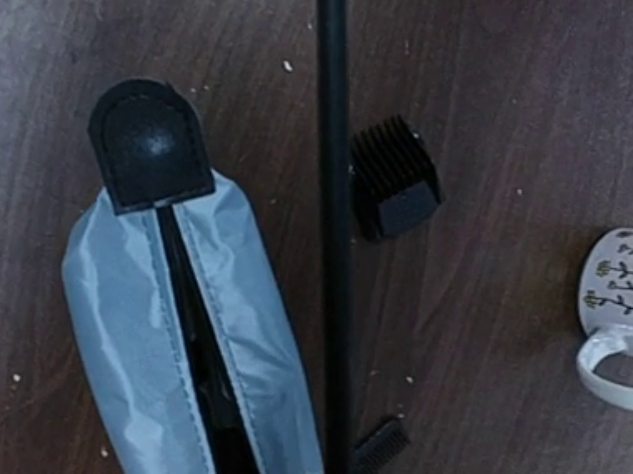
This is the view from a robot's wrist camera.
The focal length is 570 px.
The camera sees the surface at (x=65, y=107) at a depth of 23 centimeters.
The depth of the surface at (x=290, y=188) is 27 centimeters.
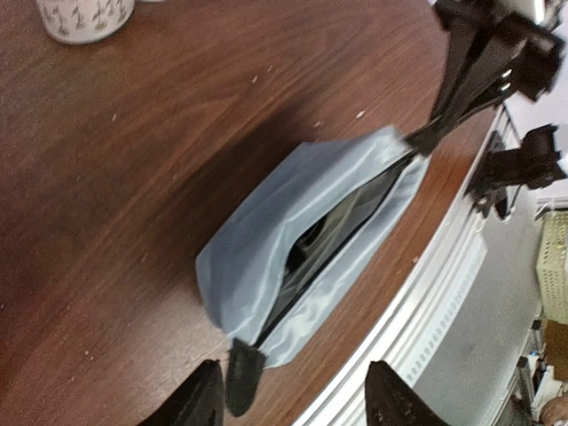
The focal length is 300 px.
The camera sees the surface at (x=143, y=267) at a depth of 21 centimeters.
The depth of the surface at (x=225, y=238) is 20 centimeters.
